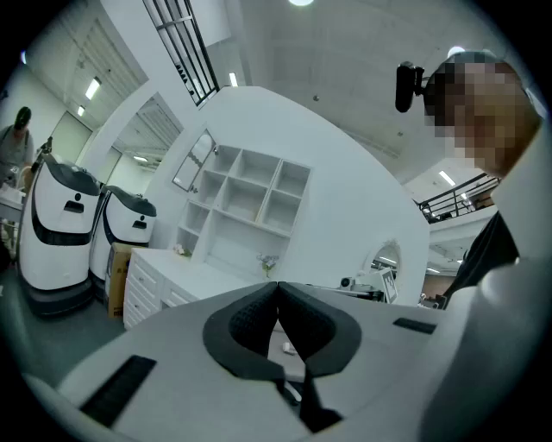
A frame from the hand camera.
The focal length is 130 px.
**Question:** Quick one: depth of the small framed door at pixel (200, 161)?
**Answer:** Somewhere near 1.04 meters.

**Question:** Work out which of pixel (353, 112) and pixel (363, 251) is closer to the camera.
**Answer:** Closer: pixel (363, 251)

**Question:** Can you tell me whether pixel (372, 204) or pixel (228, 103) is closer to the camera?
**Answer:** The closer one is pixel (372, 204).

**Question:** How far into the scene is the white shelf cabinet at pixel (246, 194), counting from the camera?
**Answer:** Roughly 1.31 meters from the viewpoint.

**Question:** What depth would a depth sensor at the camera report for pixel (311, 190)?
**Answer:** That's 1.31 meters.

